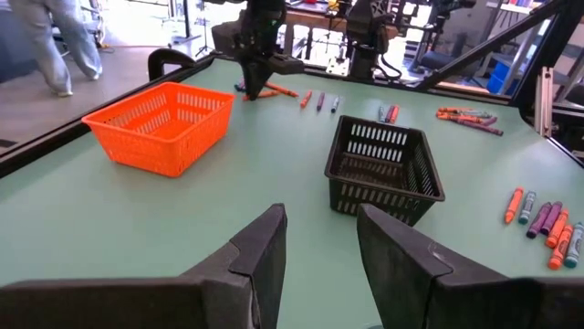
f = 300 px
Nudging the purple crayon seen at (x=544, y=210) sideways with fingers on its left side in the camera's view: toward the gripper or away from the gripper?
away from the gripper

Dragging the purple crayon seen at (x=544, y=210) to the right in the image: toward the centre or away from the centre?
away from the centre

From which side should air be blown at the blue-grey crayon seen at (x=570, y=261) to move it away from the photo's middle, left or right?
left

